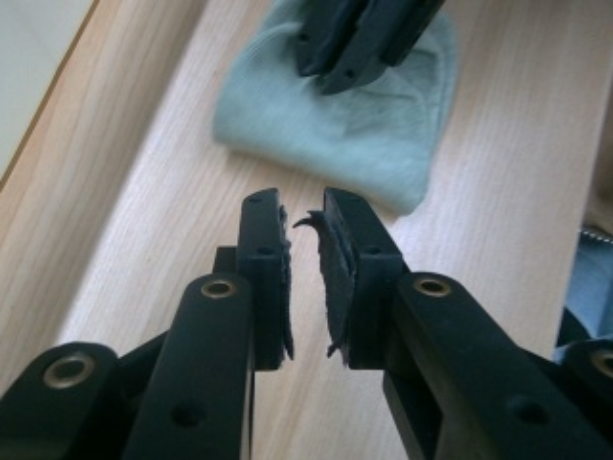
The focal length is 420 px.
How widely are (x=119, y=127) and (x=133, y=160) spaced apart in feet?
0.049

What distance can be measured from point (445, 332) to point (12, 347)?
148 millimetres

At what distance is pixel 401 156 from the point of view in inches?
5.85

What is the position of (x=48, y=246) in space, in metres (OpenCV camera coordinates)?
(-0.096, 0.006, 0.146)

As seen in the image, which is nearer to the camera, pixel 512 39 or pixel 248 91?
pixel 248 91

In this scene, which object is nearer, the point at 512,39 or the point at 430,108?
the point at 430,108

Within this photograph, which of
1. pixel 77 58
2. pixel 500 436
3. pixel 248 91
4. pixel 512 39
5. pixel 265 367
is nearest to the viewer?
pixel 500 436

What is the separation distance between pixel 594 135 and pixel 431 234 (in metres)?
0.085

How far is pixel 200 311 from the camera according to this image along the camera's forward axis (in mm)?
66

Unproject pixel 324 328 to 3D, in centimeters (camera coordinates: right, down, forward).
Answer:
(0.6, 3.6, 15.4)

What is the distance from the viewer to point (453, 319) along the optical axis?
67 millimetres

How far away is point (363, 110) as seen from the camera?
148 mm

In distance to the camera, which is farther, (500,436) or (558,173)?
(558,173)

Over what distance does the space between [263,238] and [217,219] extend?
3.11 inches

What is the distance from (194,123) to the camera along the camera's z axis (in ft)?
0.534

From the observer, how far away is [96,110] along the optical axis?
15.9cm

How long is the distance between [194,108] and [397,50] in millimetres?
81

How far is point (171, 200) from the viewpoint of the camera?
0.510 feet

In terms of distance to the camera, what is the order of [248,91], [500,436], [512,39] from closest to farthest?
[500,436] → [248,91] → [512,39]

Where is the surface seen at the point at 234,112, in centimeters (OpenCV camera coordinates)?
(-2.5, -4.0, 14.0)

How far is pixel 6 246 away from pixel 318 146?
120 millimetres

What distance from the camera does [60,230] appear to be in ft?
0.486

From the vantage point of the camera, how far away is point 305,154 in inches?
5.70
